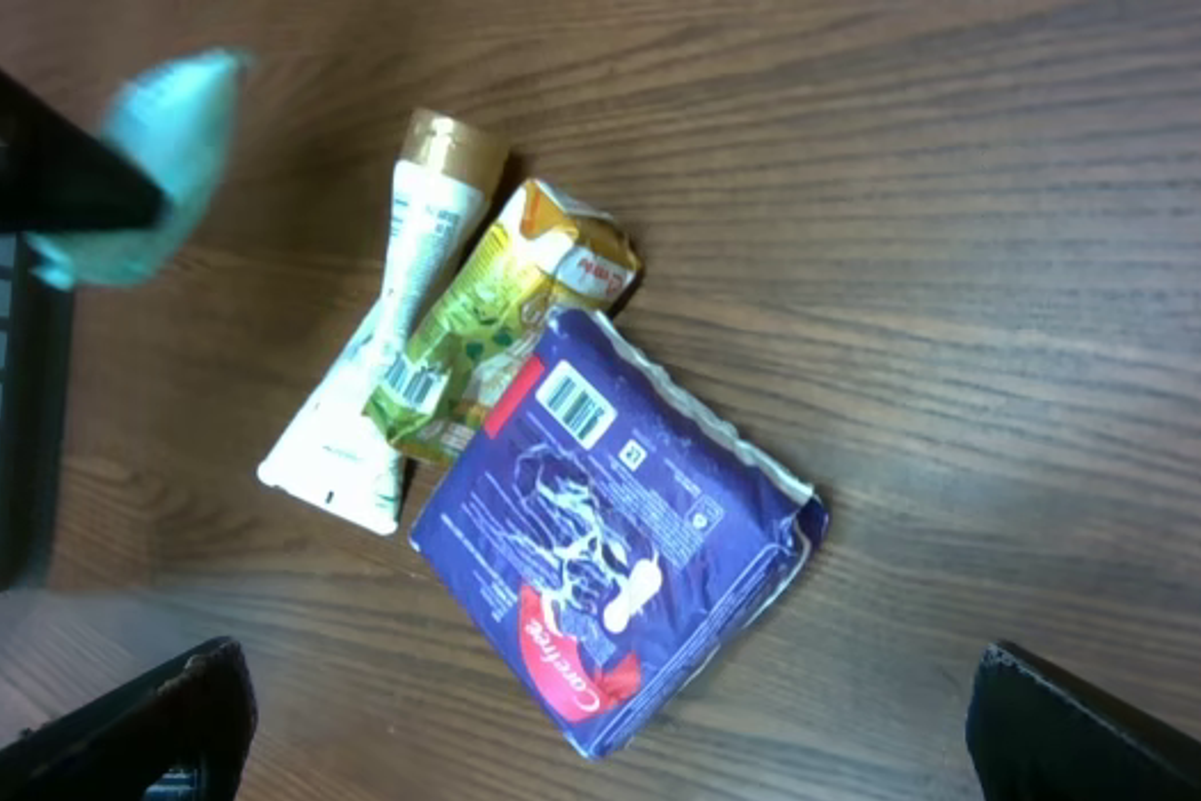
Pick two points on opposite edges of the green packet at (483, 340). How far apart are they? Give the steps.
Real span ≈ 13.2 cm
Edges: (392, 445), (597, 211)
Span in the image = sqrt((597 - 392)^2 + (445 - 211)^2) = 311 px
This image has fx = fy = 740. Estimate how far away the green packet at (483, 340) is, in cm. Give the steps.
Depth = focal length * real span / span in the image = 740 * 13.2 / 311 = 31.4 cm
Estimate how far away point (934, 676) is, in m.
0.269
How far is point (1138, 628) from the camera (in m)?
0.241
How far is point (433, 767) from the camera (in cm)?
37.7
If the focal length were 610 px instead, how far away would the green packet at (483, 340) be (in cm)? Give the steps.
Depth = focal length * real span / span in the image = 610 * 13.2 / 311 = 25.9 cm
